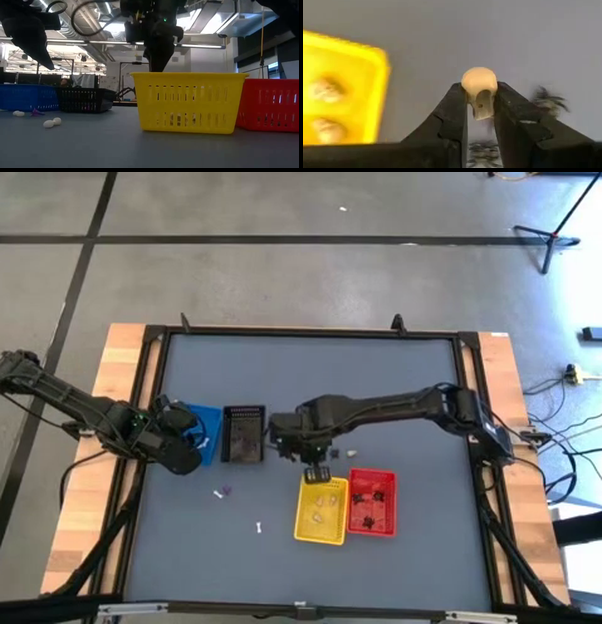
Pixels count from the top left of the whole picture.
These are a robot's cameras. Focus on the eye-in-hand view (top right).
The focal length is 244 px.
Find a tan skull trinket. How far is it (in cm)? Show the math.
Position in the image: (479, 88)
Endpoints: (474, 68), (492, 116)
Span in pixels = √((492 - 474)² + (116 - 68)²) = 51 px
Actual span ≈ 2.2 cm
Depth = focal length × actual span / span in pixels = 244 × 2.2 / 51 = 10.5 cm
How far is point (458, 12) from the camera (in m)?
0.17
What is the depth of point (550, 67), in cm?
18.3
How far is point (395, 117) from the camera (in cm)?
19.0
